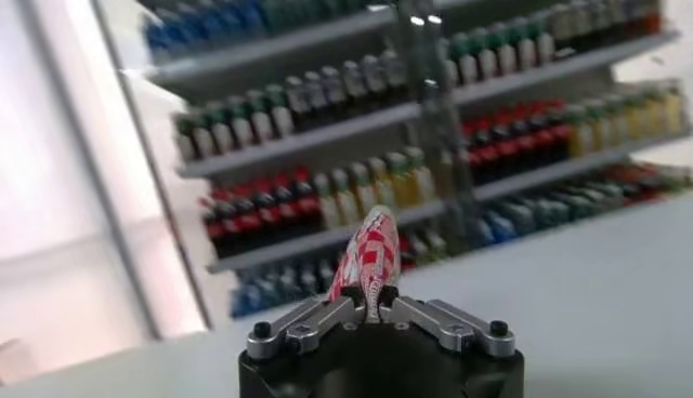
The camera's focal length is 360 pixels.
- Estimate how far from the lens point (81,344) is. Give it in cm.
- 198 cm
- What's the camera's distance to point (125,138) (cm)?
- 182 cm
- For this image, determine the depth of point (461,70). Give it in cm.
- 121 cm
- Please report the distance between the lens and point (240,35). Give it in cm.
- 124 cm
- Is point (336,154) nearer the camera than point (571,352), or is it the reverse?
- point (571,352)
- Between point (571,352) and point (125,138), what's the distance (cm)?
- 206 cm
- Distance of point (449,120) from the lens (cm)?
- 118 cm
